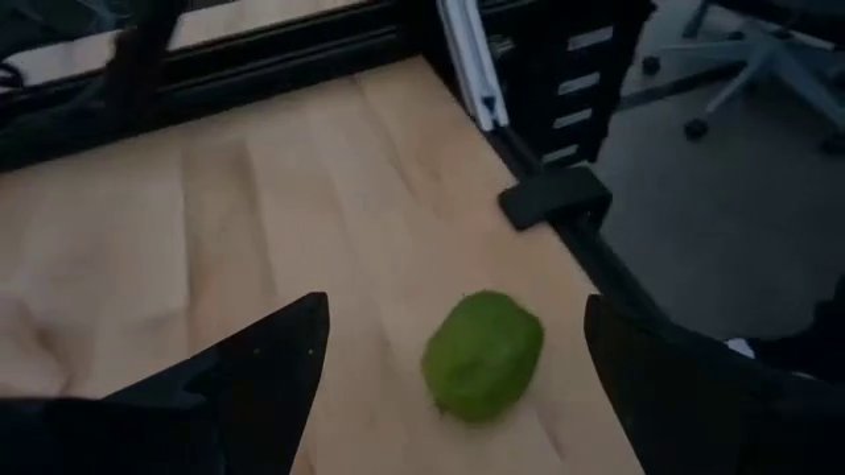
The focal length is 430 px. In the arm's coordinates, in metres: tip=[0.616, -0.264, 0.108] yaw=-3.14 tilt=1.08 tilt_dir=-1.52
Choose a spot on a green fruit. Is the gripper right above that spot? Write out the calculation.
Green fruit: at (482, 355)
Where the gripper would land: (468, 409)
Error right in the picture ≈ 0.006 m
Error up in the picture ≈ 0.013 m
Picture right, in the arm's axes = (cos(yaw), sin(yaw)) = (cos(-3.14), sin(-3.14)) = (-1.000, -0.002)
Picture up, in the arm's axes = (-sin(yaw), cos(yaw)) = (0.002, -1.000)
Move = error right × picture right + error up × picture up = 0.006 × (-1.000, -0.002) + 0.013 × (0.002, -1.000) = (-0.006, -0.013) m
New position = tip + move = (0.616, -0.264) + (-0.006, -0.013) = (0.610, -0.277) m
Length of the move = √((-0.006)² + (-0.013)²) = 0.014 m
Lined up (within 0.02 m)? 0.014 < 0.02, so yes
